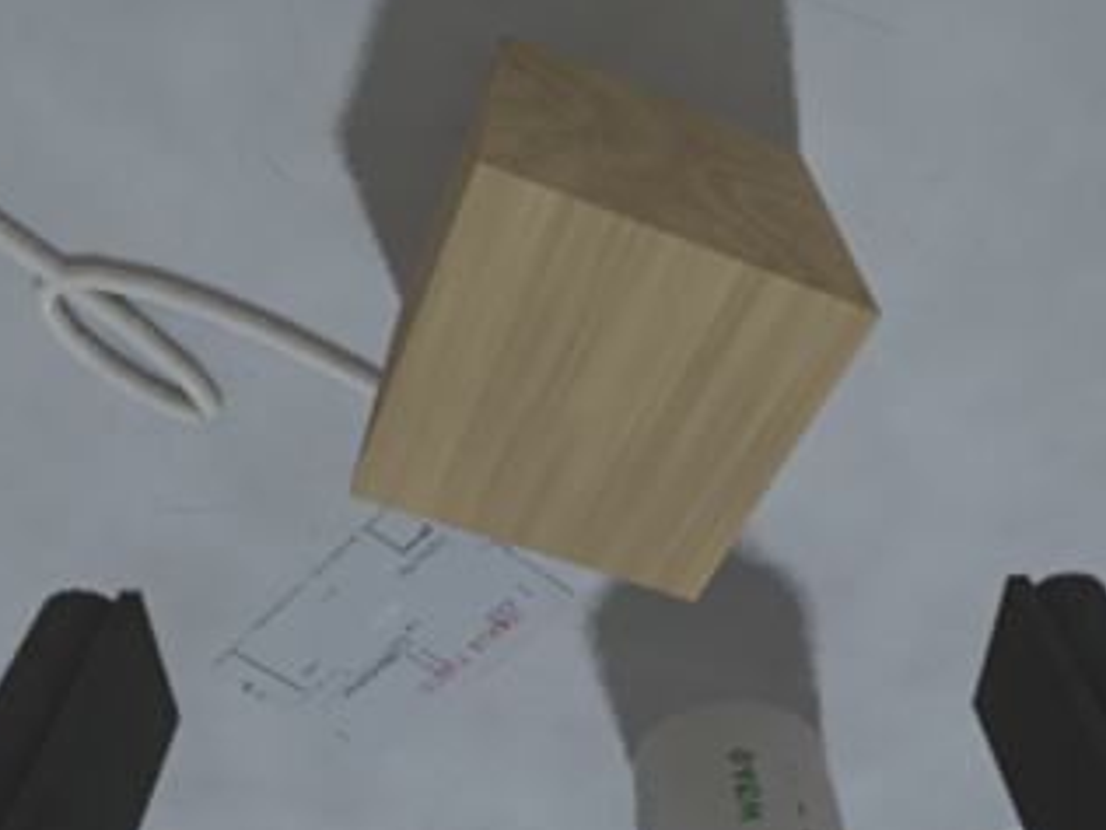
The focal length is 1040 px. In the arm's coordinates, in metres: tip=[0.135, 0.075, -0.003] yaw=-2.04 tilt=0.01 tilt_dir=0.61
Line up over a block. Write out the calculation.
Block: pixel (610, 327)
Going straight down, the gripper lands at: (574, 347)
Gap right in the picture ≈ 0.005 m
Gap up in the picture ≈ 0.004 m
Picture right, in the arm's axes = (cos(yaw), sin(yaw)) = (cos(-2.04), sin(-2.04)) = (-0.452, -0.892)
Picture up, in the arm's axes = (-sin(yaw), cos(yaw)) = (0.892, -0.452)
Move = gap right × picture right + gap up × picture up = 0.005 × (-0.452, -0.892) + 0.004 × (0.892, -0.452) = (0.001, -0.006) m
Goal = tip + move = (0.135, 0.075) + (0.001, -0.006) = (0.136, 0.069) m
Distance to move = √(0.001² + (-0.006)²) = 0.006 m
Lined up to begin with (within 0.02 m)? 0.006 < 0.02, so yes
